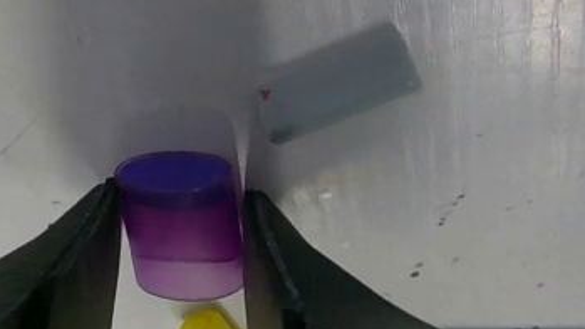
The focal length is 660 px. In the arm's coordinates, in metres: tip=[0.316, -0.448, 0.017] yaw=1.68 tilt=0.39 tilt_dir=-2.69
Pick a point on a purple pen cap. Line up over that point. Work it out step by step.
Purple pen cap: at (180, 197)
Where the gripper would land: (182, 203)
Gap right in the image: about 0.002 m
Gap up in the image: about 0.010 m
Image right, in the arm's axes = (cos(yaw), sin(yaw)) = (cos(1.68), sin(1.68)) = (-0.109, 0.994)
Image up, in the arm's axes = (-sin(yaw), cos(yaw)) = (-0.994, -0.109)
Move = gap right * image right + gap up * image up = 0.002 * (-0.109, 0.994) + 0.010 * (-0.994, -0.109) = (-0.010, 0.001) m
Target = tip + move = (0.316, -0.448) + (-0.010, 0.001) = (0.306, -0.447) m
Length of the move = sqrt((-0.010)^2 + 0.001^2) = 0.010 m
Lined up already (within 0.02 m)? 0.010 < 0.02, so yes
